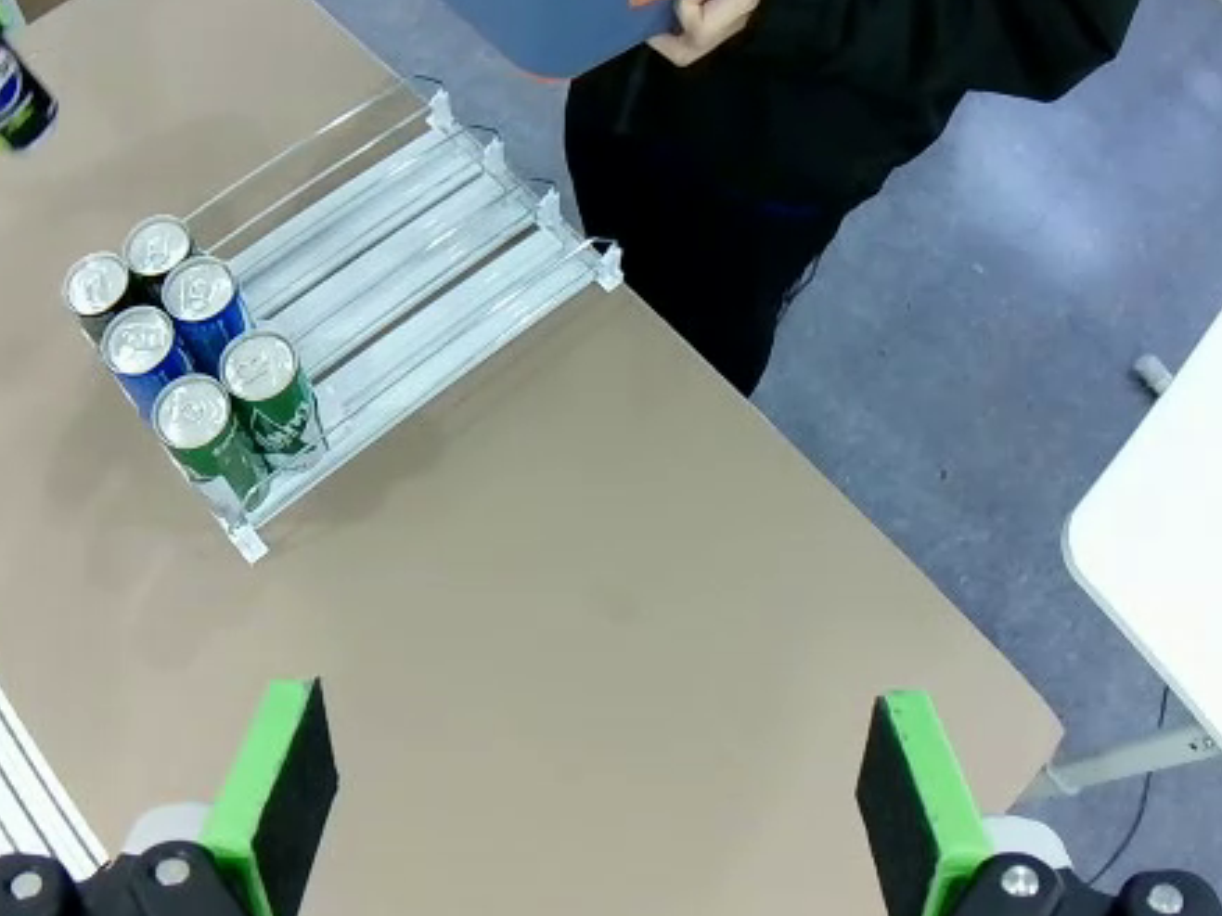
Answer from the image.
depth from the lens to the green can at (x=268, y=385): 61.7 cm.
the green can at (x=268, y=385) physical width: 5.4 cm.
